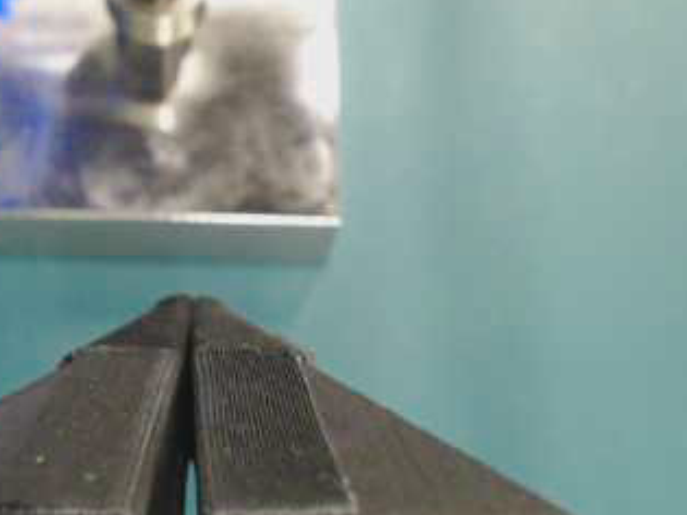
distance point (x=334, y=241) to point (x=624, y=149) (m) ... 0.072
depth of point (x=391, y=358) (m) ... 0.297
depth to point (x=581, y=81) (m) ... 0.332
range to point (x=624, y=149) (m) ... 0.326
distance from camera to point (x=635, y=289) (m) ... 0.312
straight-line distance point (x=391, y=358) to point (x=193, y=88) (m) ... 0.072
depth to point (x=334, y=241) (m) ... 0.307
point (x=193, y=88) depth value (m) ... 0.295
